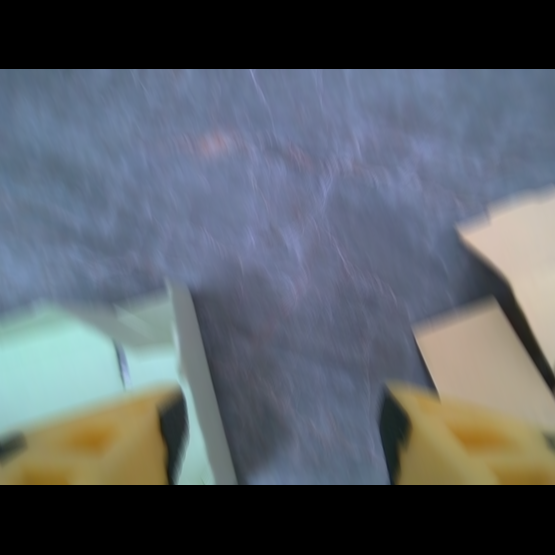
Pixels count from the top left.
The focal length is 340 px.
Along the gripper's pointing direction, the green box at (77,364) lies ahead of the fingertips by 2.7 in.
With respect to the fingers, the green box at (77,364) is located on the left.
